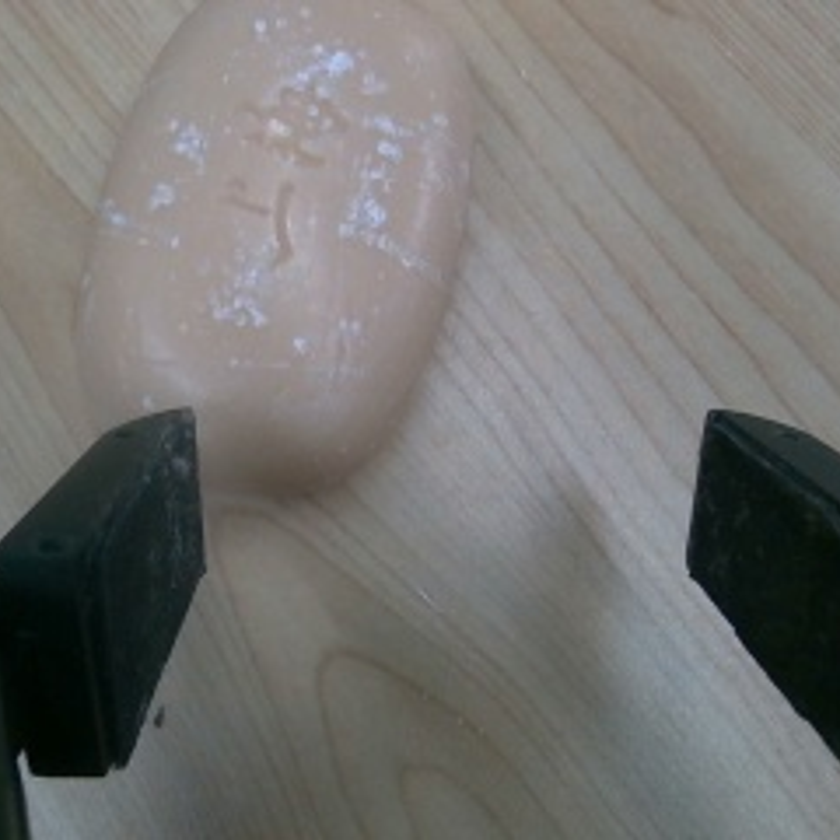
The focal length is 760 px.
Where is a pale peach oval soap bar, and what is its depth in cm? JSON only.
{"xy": [267, 292], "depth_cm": 10.9}
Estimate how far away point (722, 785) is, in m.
0.120
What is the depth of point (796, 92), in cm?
15.0
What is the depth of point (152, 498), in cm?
7.9
